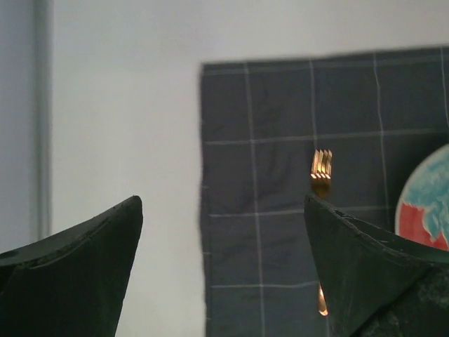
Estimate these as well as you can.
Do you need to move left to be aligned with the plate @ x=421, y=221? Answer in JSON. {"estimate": false}
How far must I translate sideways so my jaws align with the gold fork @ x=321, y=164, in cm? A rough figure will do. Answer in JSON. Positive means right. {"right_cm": 13}
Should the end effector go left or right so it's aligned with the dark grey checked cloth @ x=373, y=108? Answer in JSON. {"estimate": "right"}
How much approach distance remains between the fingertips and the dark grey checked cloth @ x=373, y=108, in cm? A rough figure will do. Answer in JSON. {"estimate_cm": 21}
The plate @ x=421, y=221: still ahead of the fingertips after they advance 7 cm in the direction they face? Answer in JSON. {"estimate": true}
